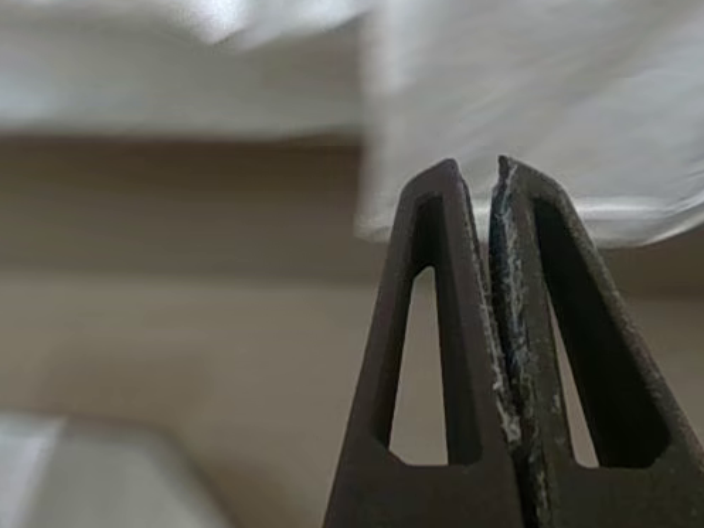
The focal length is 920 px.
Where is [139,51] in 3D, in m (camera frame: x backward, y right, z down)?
(-0.544, -0.124, -0.125)

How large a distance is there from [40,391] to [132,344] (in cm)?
9.2

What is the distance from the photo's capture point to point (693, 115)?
0.380m

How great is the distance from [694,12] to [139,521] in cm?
43.3

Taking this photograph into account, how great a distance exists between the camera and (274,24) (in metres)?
0.417

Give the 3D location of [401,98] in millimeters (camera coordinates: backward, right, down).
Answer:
(-397, 22, -73)

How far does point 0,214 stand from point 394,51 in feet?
2.062

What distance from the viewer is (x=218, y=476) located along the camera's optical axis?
0.822 metres

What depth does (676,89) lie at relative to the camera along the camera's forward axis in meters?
0.372

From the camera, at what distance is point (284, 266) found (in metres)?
0.890

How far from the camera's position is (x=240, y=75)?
0.554 m

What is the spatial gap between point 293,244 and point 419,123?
0.482 m

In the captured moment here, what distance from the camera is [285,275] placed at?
2.929ft

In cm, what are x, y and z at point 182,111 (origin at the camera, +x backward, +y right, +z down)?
(-58.4, -10.6, -9.7)

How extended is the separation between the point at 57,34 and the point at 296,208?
351 mm

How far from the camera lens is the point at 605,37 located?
360 mm

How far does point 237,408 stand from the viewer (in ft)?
2.776

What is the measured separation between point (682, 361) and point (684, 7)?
0.572 metres
